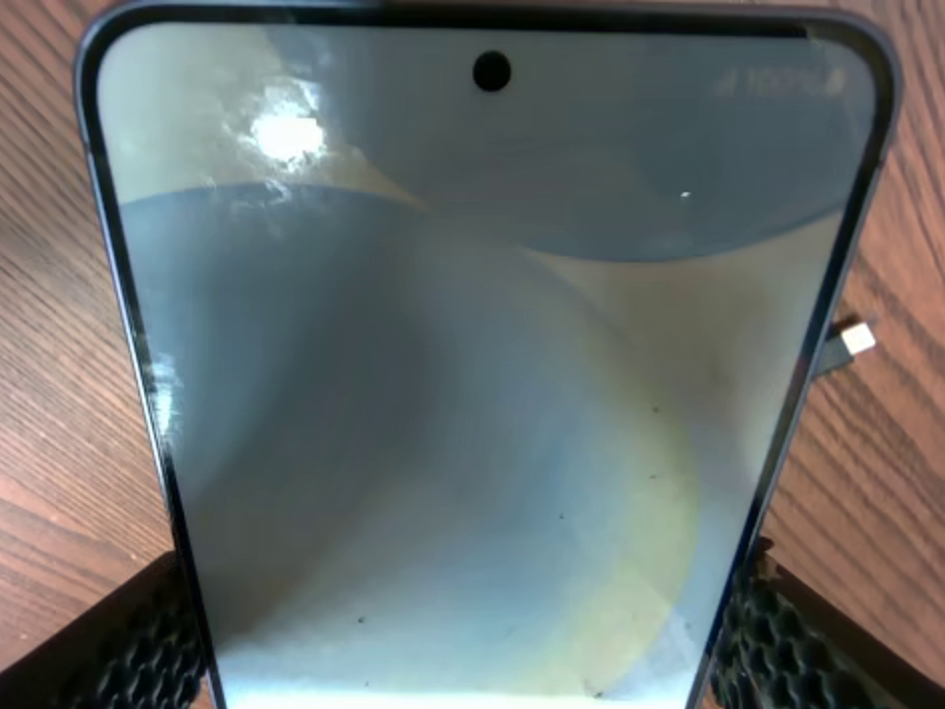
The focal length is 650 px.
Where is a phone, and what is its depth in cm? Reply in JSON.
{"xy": [483, 219], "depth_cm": 6.5}
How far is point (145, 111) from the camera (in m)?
0.06
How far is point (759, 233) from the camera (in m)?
0.07
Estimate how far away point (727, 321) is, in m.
0.07
